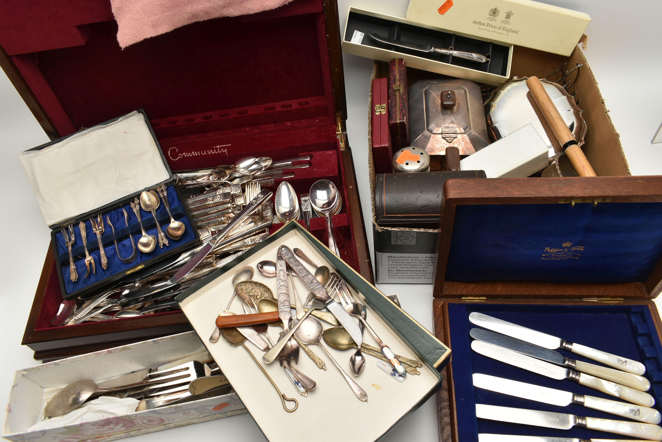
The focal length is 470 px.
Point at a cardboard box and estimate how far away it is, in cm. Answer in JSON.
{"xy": [592, 146], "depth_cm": 63.0}
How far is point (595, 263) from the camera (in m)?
0.497
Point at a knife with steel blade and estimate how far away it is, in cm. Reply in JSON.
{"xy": [560, 359], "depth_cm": 49.5}
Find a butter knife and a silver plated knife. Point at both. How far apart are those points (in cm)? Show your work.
Butter knife: pixel (430, 48), depth ≈ 68.7 cm
Silver plated knife: pixel (562, 374), depth ≈ 49.0 cm
Difference in the image plane ≈ 42.1 cm
Depth difference = 68.7 − 49.0 = 19.7 cm
Total distance = √(difference in the image plane² + depth difference²) = √(42.1² + 19.7²) = 46.5 cm
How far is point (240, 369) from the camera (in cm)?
44.2
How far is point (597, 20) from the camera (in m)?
0.697
